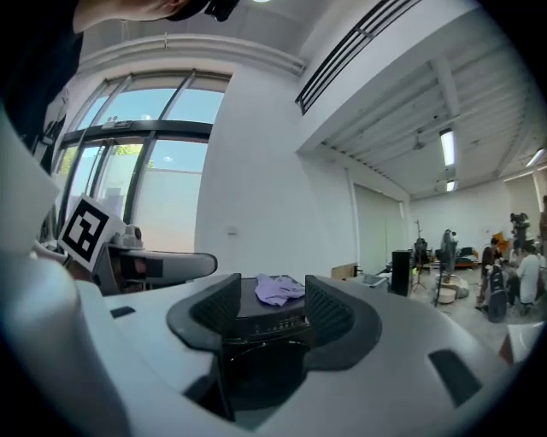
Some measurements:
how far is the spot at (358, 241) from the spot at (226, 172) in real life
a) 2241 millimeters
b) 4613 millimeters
a
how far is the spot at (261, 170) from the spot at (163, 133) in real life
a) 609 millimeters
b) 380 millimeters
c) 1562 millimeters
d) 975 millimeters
c
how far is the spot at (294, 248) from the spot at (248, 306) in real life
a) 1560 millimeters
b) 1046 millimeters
b
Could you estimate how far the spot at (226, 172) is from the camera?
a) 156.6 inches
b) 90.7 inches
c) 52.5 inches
c
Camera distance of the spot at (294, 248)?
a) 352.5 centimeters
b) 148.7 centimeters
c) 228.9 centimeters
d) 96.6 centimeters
b
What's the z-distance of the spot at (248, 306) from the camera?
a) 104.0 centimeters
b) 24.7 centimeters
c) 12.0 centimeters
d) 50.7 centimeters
d
